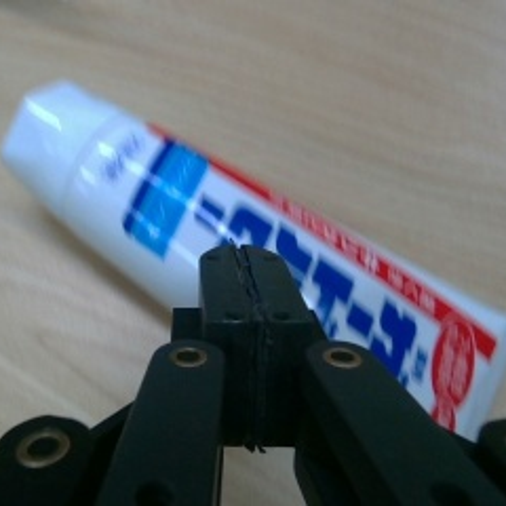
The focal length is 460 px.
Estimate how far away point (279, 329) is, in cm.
7.6
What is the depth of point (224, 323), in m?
0.077
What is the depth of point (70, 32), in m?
0.202
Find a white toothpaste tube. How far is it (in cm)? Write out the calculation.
Pixel: (154, 203)
Edges: (9, 137), (495, 390)
Span in the image = sqrt((495 - 9)^2 + (390 - 137)^2) = 548 px
Actual span: about 14.3 cm
Depth = focal length * actual span / span in the image = 460 * 14.3 / 548 = 12.0 cm
